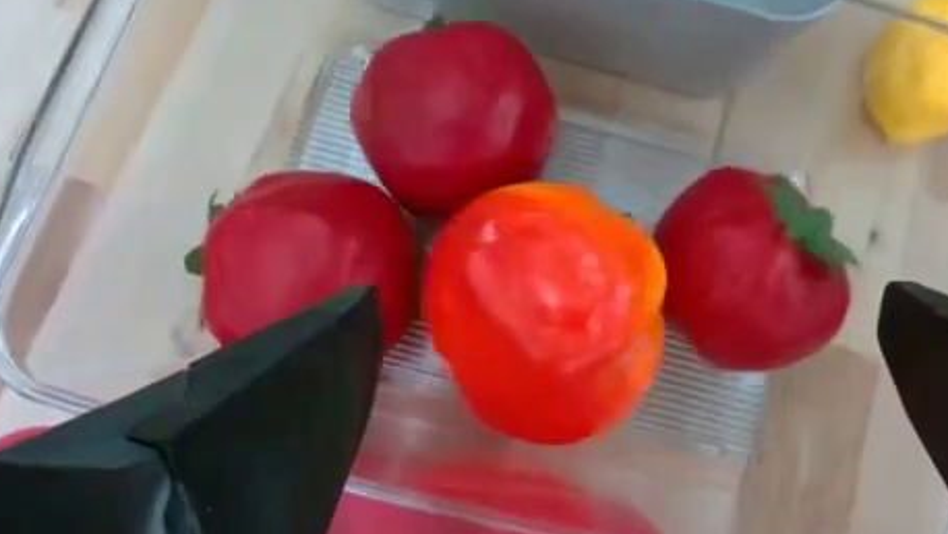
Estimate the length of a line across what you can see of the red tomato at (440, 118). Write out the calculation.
Physical span ≈ 6.3 cm
Edges: (362, 151), (544, 75)
Span in pixels = √((544 − 362)² + (151 − 75)²) = 197 px
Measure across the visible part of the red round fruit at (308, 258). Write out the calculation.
Physical span ≈ 6.3 cm
Edges: (201, 257), (417, 260)
Span in pixels = √((417 − 201)² + (260 − 257)²) = 216 px
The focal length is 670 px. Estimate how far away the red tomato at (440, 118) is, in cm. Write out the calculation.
Depth = focal length × physical span ÷ span in pixels = 670 × 6.3 ÷ 197 = 21.4 cm
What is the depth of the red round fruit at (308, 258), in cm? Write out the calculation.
Depth = focal length × physical span ÷ span in pixels = 670 × 6.3 ÷ 216 = 19.5 cm
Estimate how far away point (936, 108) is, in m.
0.261
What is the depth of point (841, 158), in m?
0.288
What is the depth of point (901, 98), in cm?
26.6
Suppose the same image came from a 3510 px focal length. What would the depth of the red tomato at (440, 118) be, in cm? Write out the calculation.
Depth = focal length × physical span ÷ span in pixels = 3510 × 6.3 ÷ 197 = 112.2 cm
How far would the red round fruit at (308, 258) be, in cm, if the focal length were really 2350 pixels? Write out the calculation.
Depth = focal length × physical span ÷ span in pixels = 2350 × 6.3 ÷ 216 = 68.5 cm
